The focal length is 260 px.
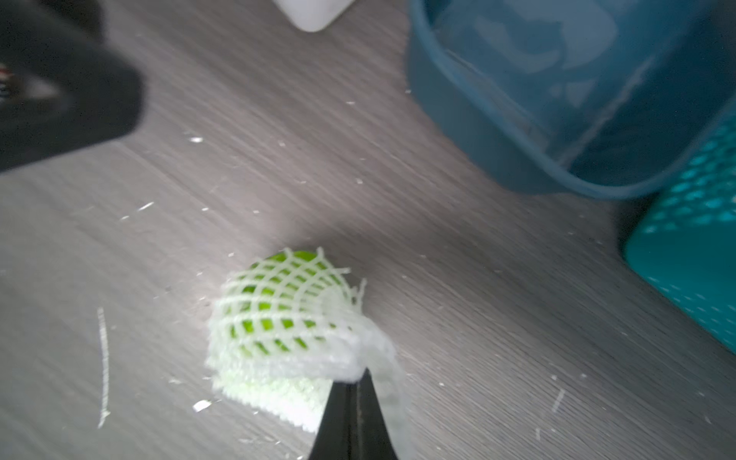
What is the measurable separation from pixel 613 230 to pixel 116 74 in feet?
0.881

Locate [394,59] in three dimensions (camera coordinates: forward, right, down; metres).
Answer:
(0.185, 0.028, -0.115)

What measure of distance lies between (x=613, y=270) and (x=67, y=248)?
1.282ft

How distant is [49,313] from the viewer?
0.185m

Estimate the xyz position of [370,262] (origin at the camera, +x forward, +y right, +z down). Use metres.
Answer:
(0.183, 0.010, 0.020)

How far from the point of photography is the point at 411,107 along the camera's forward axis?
7.27 inches

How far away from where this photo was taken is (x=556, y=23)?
18.0 centimetres

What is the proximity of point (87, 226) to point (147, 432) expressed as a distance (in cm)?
14.4

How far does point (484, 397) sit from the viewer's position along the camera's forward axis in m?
0.182

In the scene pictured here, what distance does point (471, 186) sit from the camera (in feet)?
0.602

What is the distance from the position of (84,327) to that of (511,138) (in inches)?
11.57

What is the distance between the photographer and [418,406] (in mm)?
182

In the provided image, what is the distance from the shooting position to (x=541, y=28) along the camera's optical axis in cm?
18.0

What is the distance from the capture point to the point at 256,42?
186mm

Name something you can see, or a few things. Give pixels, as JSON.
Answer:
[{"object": "foam net", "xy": [279, 318]}]
